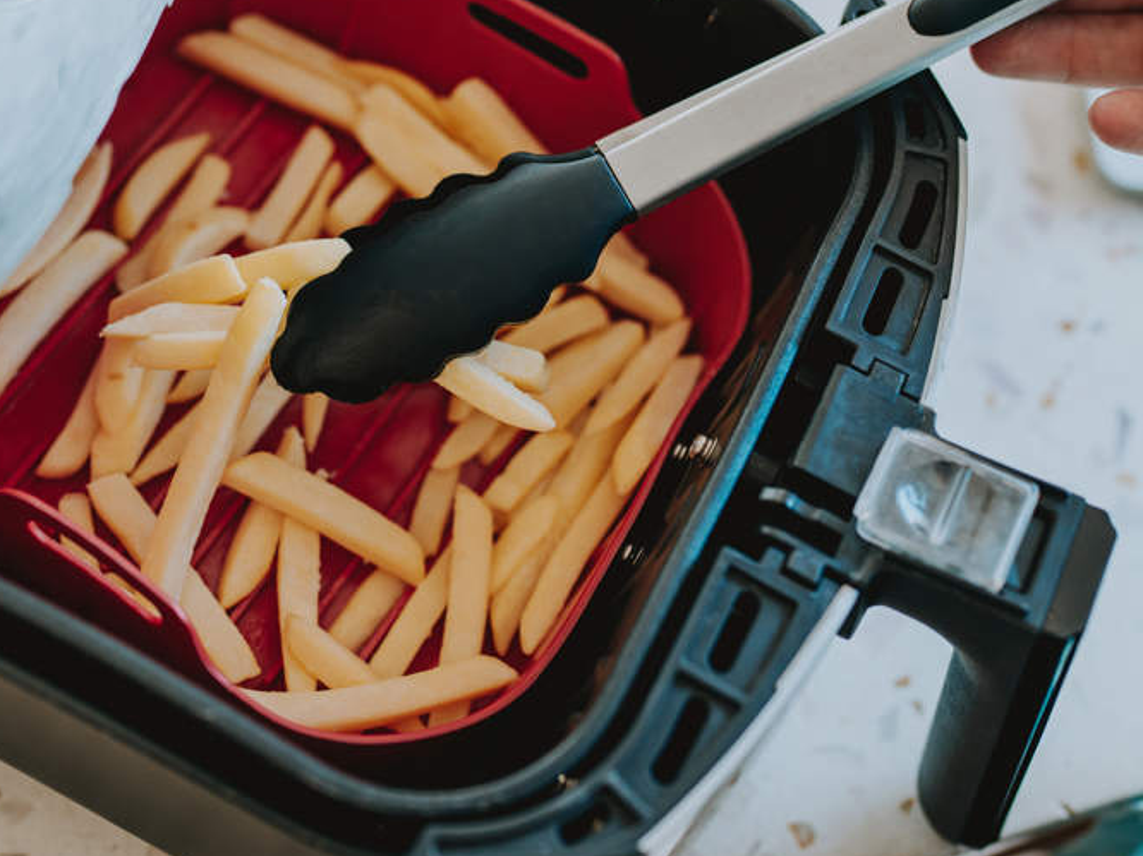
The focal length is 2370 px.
Input: Report the depth value at the black tong grip seen at (450, 275). (Unit: centimeters) Digits only.
Output: 55.8
Input: Along the viewing direction, how far away is the air fryer basket handle seen at (997, 659) (centimeters)? Digits only.
Output: 51.1
Input: So how far away from us is the french fry seen at (211, 436) in this picture (centimeters)? Digits only.
Output: 56.6
Input: how far apart the red silicone liner seen at (256, 156) and the point at (19, 369)
(Unit: centimeters) Digits only.
Output: 9.7
Input: How far does the red silicone liner seen at (256, 156) lie from the point of view of this shot (centimeters)? Digits only.
Output: 66.2
Input: Estimate how far from the lens the point at (19, 369) is. (Unit: centimeters) Digits only.
Output: 61.0
Input: Measure how much further back the point at (776, 827) is relative to the point at (43, 76). (Unit: centimeters) Digits only.
Output: 11.9
Input: So how far away from us is the point at (1092, 47) in this picture (centimeters)? Digits only.
Output: 61.9
